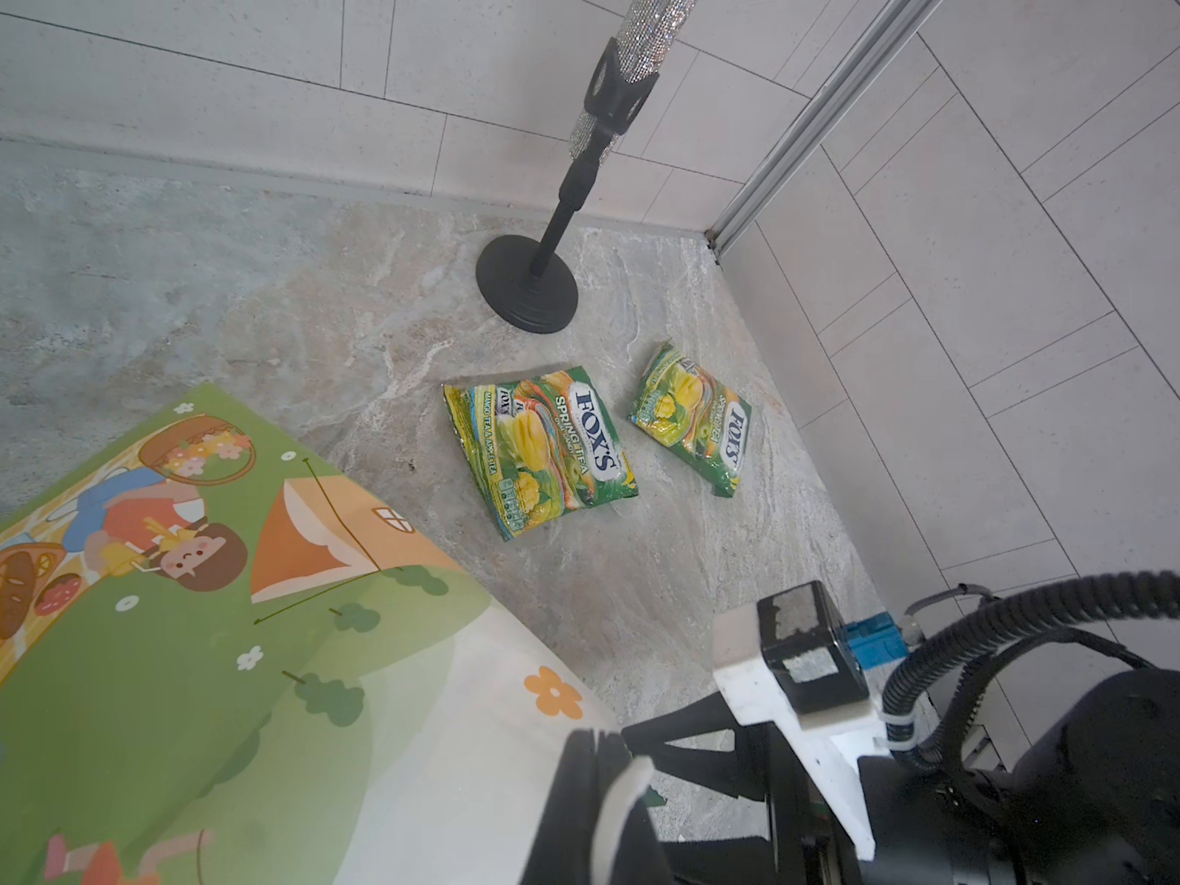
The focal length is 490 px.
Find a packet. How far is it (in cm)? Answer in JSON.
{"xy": [535, 431], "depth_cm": 44.1}
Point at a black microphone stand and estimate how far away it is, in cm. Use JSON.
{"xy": [525, 278], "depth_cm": 51.8}
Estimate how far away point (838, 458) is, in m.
0.703
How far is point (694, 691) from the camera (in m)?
0.433
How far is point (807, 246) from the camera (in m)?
0.693
